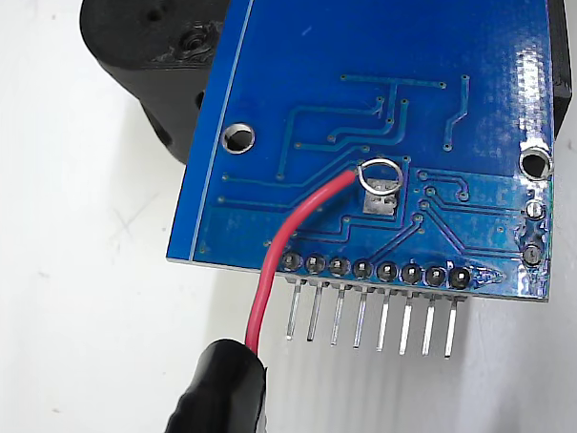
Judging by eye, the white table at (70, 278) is 23.9 centimetres from the camera.
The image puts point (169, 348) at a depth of 22.1 centimetres.
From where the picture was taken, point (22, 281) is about 24.4 centimetres away.
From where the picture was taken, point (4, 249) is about 25.2 centimetres away.
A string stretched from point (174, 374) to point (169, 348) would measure 0.9 centimetres.
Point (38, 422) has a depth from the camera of 22.2 centimetres.
